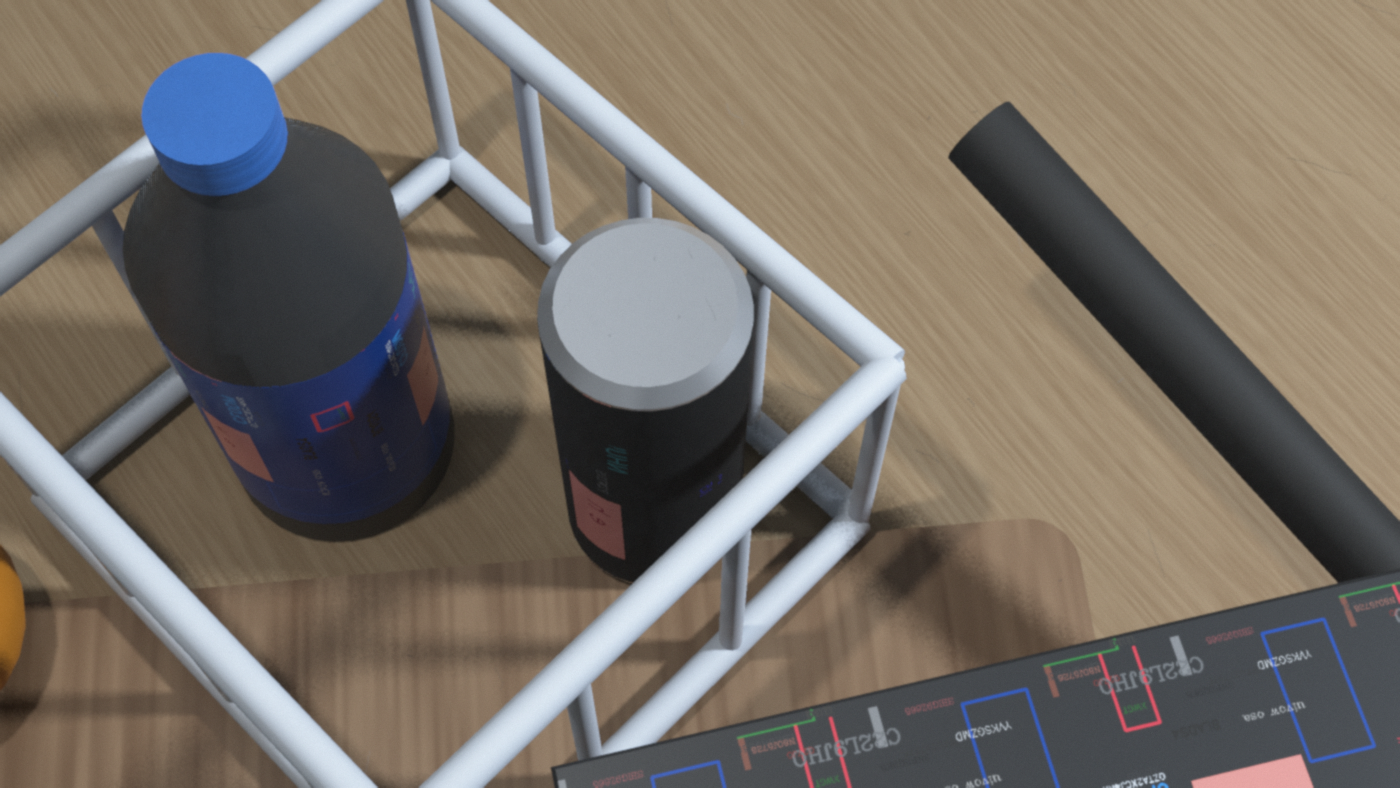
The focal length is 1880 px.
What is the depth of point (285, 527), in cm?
57.2
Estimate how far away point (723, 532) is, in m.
0.450
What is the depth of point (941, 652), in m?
0.558
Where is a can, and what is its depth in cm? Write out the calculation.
Location: (645, 384)
Edges: (552, 413), (749, 381)
Size in the image = √((749 − 552)² + (413 − 381)²) = 200 px
Actual size ≈ 5.1 cm
Depth = focal length × actual size / size in the image = 1880 × 5.1 / 200 = 47.9 cm
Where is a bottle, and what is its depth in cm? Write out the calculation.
Location: (287, 304)
Edges: (170, 358), (402, 230)
Size in the image = √((402 − 170)² + (358 − 230)²) = 265 px
Actual size ≈ 6.7 cm
Depth = focal length × actual size / size in the image = 1880 × 6.7 / 265 = 47.5 cm
